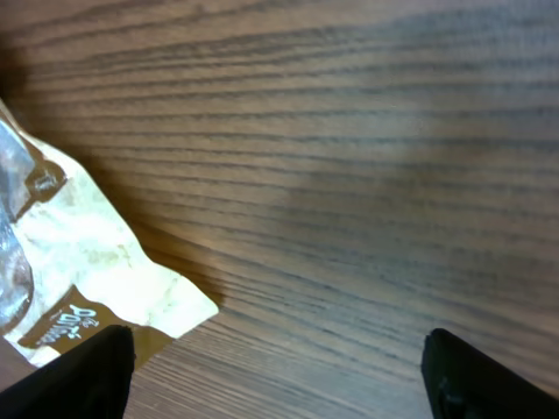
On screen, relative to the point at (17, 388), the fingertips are higher.
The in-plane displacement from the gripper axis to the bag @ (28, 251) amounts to 14 centimetres left and 3 centimetres down.
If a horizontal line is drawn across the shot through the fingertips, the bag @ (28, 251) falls above it.
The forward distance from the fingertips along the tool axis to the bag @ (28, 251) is 10 centimetres.
